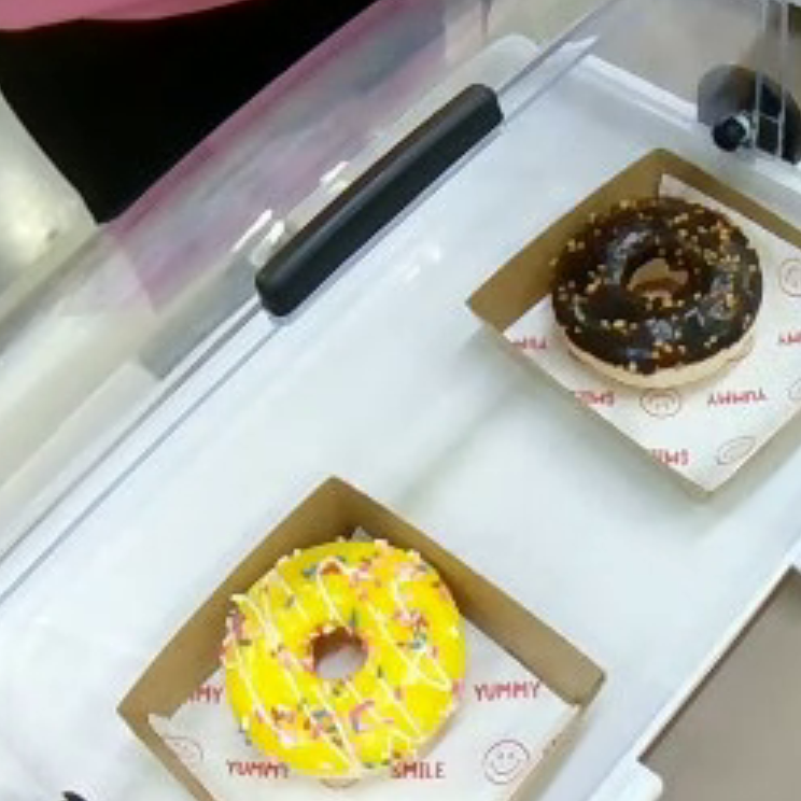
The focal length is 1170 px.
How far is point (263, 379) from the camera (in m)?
0.528
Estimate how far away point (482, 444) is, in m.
0.501
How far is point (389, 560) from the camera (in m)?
0.443
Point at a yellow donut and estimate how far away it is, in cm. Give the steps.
Location: (376, 599)
Edge pixels: (227, 658), (463, 658)
Apparent size = 463 - 227 = 236 px
Physical size ≈ 9.0 cm
Depth = focal length * physical size / apparent size = 1170 * 9.0 / 236 = 44.6 cm
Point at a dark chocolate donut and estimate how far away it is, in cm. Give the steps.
Location: (644, 327)
Edge pixels: (553, 287), (760, 287)
Apparent size = 760 - 553 = 207 px
Physical size ≈ 9.0 cm
Depth = focal length * physical size / apparent size = 1170 * 9.0 / 207 = 50.9 cm
